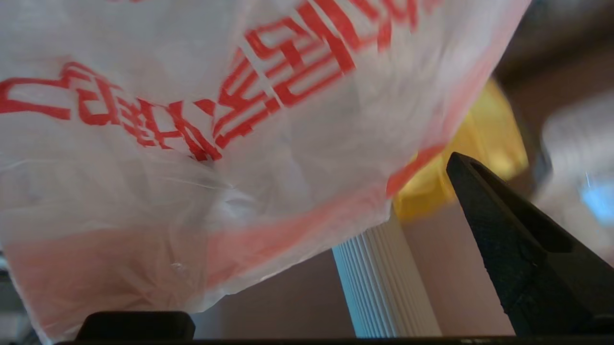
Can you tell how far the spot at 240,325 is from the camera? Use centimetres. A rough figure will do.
87 centimetres

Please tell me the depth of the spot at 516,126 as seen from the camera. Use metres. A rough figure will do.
0.48 metres

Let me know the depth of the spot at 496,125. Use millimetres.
489 millimetres

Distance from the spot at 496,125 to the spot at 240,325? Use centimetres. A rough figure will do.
80 centimetres

